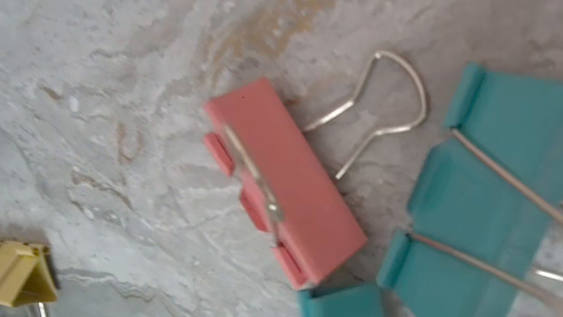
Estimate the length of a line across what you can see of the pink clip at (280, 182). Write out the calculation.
Real span ~ 2.5 cm
Opposite edges: (243, 205), (318, 159)
Span in the image = sqrt((318 - 243)**2 + (205 - 159)**2) = 88 px
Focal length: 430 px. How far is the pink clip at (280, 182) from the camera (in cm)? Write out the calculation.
Distance = focal length * real span / span in the image = 430 * 2.5 / 88 = 12.2 cm
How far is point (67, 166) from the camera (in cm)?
17.6
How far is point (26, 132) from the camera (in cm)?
18.3
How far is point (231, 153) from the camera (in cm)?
11.6
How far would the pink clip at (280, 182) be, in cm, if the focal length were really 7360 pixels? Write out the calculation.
Distance = focal length * real span / span in the image = 7360 * 2.5 / 88 = 209.1 cm
